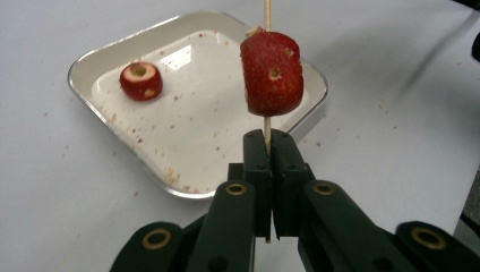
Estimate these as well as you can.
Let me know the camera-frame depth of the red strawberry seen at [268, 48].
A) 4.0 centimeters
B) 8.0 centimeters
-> B) 8.0 centimeters
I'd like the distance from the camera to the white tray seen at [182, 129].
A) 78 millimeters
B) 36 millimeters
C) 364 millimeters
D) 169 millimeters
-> D) 169 millimeters
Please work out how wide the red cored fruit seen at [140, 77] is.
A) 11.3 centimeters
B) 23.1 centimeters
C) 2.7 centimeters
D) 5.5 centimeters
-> C) 2.7 centimeters
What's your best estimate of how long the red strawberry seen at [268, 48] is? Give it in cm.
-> 2.8 centimeters
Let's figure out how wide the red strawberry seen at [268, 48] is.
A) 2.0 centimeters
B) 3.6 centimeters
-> A) 2.0 centimeters
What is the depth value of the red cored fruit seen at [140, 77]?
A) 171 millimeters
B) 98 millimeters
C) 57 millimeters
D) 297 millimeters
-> A) 171 millimeters
